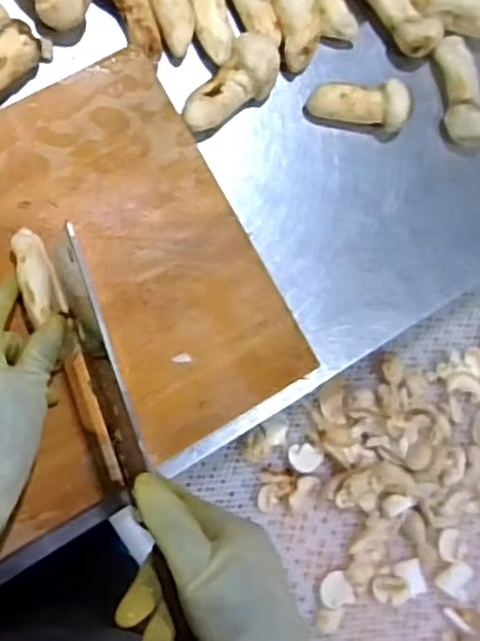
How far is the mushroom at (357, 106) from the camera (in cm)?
55.3
